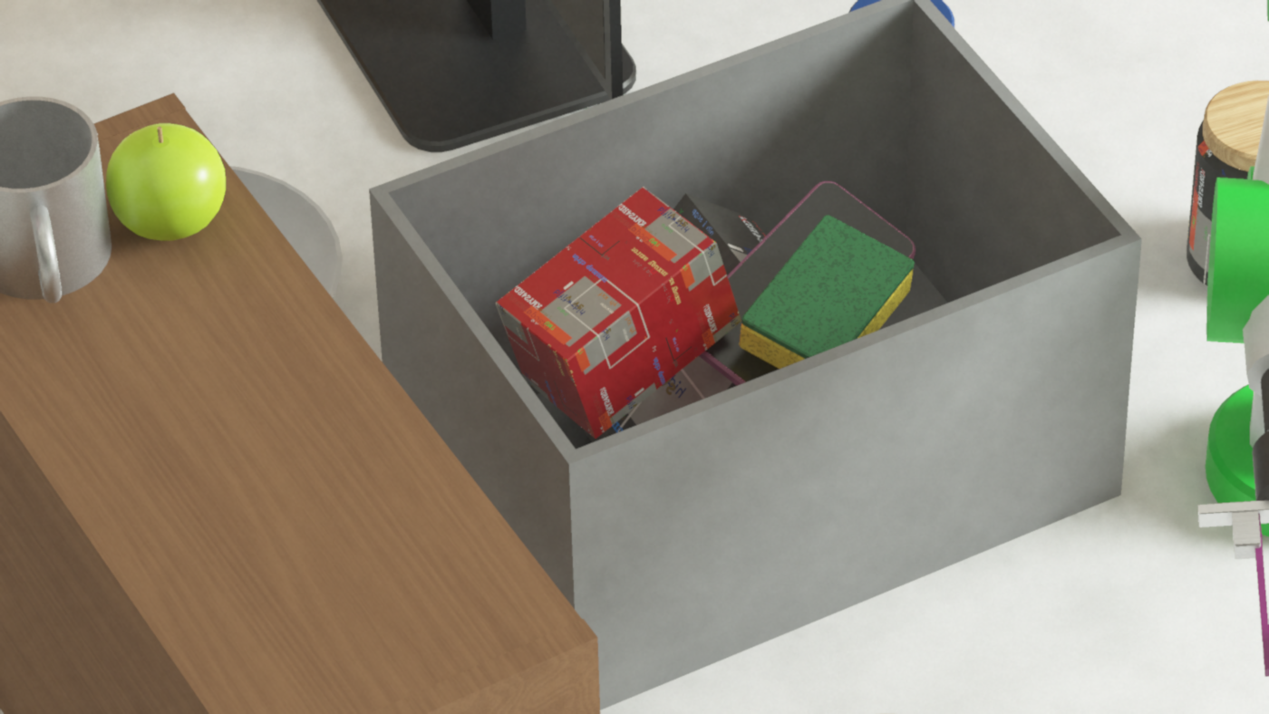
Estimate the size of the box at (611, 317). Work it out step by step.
True size ≈ 14.2 cm
Opposite edges: (530, 383), (710, 238)
Size in pixels = √((710 − 530)² + (383 − 238)²) = 231 px
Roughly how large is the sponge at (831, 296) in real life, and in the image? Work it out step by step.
True size ≈ 10.1 cm
Opposite edges: (775, 365), (877, 241)
Size in pixels = √((877 − 775)² + (365 − 241)²) = 161 px
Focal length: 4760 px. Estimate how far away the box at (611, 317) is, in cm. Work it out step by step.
Distance = focal length × true size ÷ size in pixels = 4760 × 14.2 ÷ 231 = 292.6 cm
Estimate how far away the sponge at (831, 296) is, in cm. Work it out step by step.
Distance = focal length × true size ÷ size in pixels = 4760 × 10.1 ÷ 161 = 298.6 cm
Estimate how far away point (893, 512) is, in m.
2.859
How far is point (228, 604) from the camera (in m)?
2.461
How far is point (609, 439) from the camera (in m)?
2.697
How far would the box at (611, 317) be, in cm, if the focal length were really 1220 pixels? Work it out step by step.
Distance = focal length × true size ÷ size in pixels = 1220 × 14.2 ÷ 231 = 75.0 cm
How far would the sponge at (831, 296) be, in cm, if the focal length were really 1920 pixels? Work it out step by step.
Distance = focal length × true size ÷ size in pixels = 1920 × 10.1 ÷ 161 = 120.4 cm
